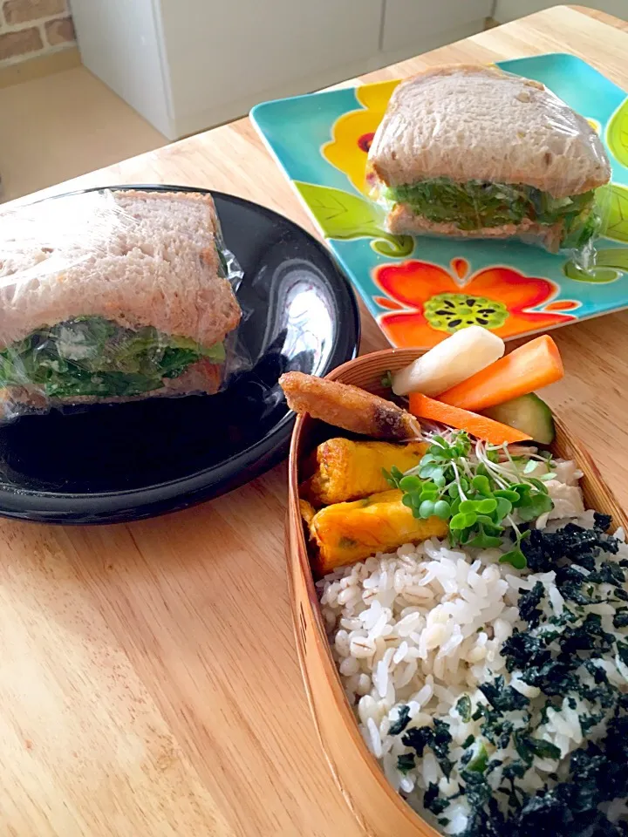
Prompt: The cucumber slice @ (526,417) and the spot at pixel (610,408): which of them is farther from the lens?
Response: spot at pixel (610,408)

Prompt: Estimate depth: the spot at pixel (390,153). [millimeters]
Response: 574

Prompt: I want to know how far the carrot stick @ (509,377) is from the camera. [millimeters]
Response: 433

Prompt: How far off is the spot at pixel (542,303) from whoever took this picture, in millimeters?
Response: 541

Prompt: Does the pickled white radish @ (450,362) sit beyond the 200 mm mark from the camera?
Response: Yes.

